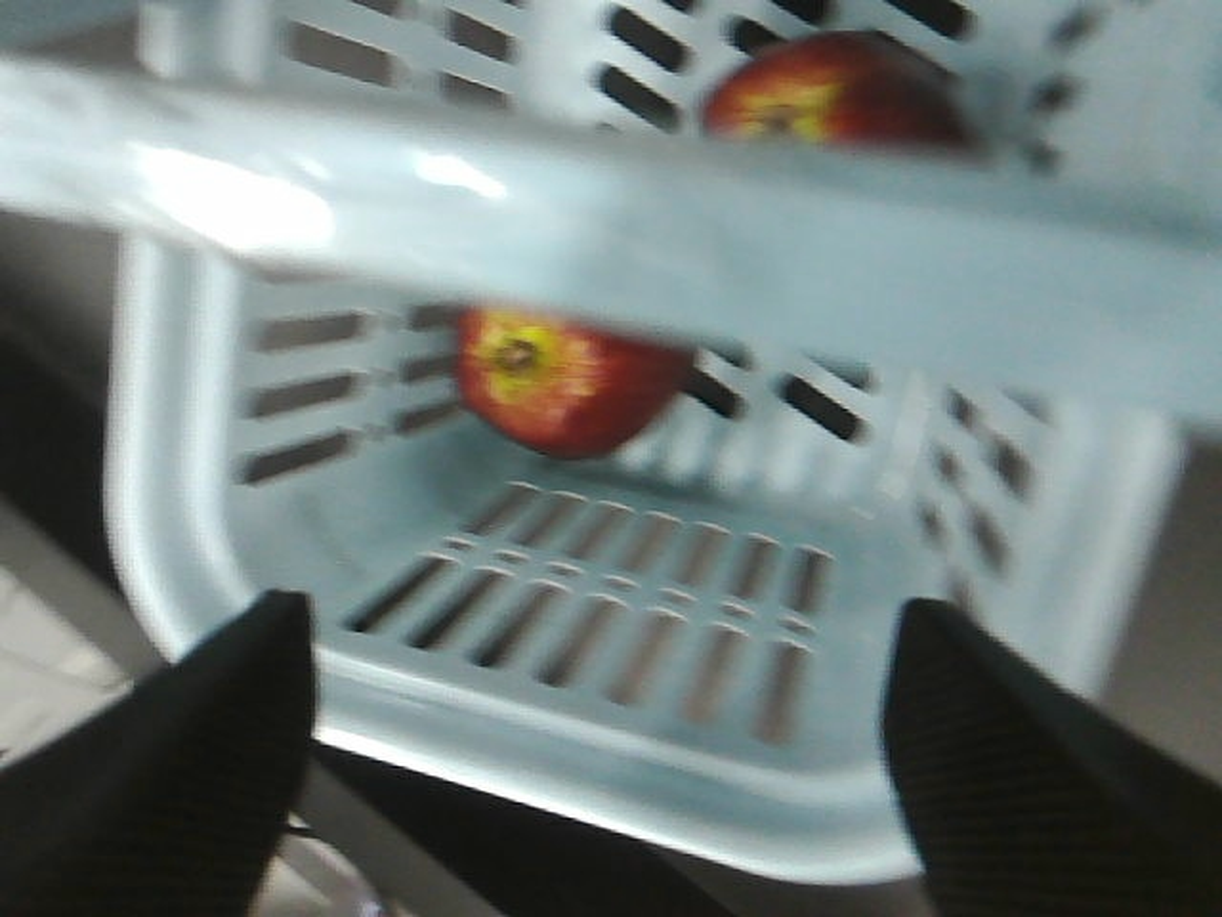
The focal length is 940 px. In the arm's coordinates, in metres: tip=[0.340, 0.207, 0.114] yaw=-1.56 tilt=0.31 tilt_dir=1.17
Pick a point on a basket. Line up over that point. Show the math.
Basket: at (634, 640)
Going straight down, the gripper lands at: (786, 380)
Gap right in the picture ≈ -0.026 m
Gap up in the picture ≈ -0.052 m
Picture right, in the arm's axes = (cos(yaw), sin(yaw)) = (cos(-1.56), sin(-1.56)) = (0.011, -1.000)
Picture up, in the arm's axes = (-sin(yaw), cos(yaw)) = (1.000, 0.011)
Move = gap right × picture right + gap up × picture up = -0.026 × (0.011, -1.000) + (-0.052) × (1.000, 0.011) = (-0.052, 0.025) m
Goal = tip + move = (0.340, 0.207) + (-0.052, 0.025) = (0.288, 0.232) m
Length of the move = √((-0.052)² + 0.025²) = 0.058 m
Already lined up (within 0.02 m)? 0.058 ≥ 0.02, so no
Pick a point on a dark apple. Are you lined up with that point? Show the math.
Dark apple: at (569, 390)
Going straight down, the gripper lands at: (786, 380)
Gap right in the picture ≈ -0.051 m
Gap up in the picture ≈ 0.008 m
Picture right, in the arm's axes = (cos(yaw), sin(yaw)) = (cos(-1.56), sin(-1.56)) = (0.011, -1.000)
Picture up, in the arm's axes = (-sin(yaw), cos(yaw)) = (1.000, 0.011)
Move = gap right × picture right + gap up × picture up = -0.051 × (0.011, -1.000) + 0.008 × (1.000, 0.011) = (0.007, 0.051) m
Goal = tip + move = (0.340, 0.207) + (0.007, 0.051) = (0.347, 0.258) m
Length of the move = √(0.007² + 0.051²) = 0.051 m
Lined up (within 0.02 m)? 0.051 ≥ 0.02, so no
